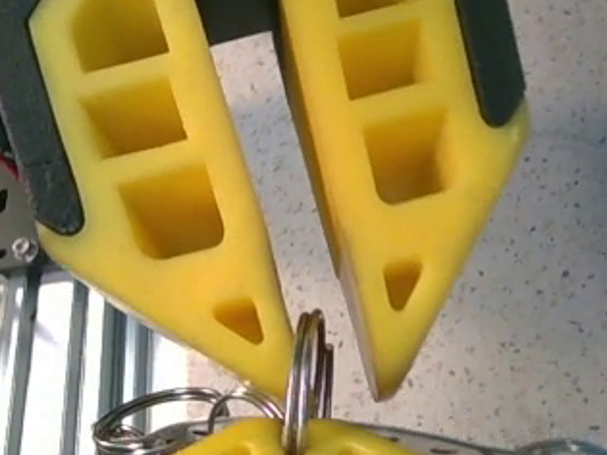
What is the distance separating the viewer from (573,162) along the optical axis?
39.7 cm

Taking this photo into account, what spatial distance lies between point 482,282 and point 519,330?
1.14 inches

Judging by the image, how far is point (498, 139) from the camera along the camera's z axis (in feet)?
0.303

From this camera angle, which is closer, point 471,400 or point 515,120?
point 515,120

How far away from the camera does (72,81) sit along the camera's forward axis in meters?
0.089

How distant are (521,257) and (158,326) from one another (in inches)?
12.38

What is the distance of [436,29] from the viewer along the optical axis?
3.64 inches

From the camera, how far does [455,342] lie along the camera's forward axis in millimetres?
366

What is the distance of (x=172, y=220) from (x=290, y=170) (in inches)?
12.89

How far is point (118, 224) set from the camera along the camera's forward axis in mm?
90

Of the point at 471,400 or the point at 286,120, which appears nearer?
the point at 471,400

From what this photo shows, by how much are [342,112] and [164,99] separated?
0.072 feet

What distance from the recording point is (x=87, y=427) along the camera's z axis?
376 mm

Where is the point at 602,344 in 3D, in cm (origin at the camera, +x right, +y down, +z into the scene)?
(13.8, 5.3, 35.4)

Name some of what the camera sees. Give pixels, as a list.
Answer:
- keyring [305,374]

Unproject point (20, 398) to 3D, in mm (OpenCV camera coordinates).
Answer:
(-145, 87, 388)

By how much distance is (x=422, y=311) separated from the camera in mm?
93

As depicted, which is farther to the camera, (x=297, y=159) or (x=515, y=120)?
(x=297, y=159)
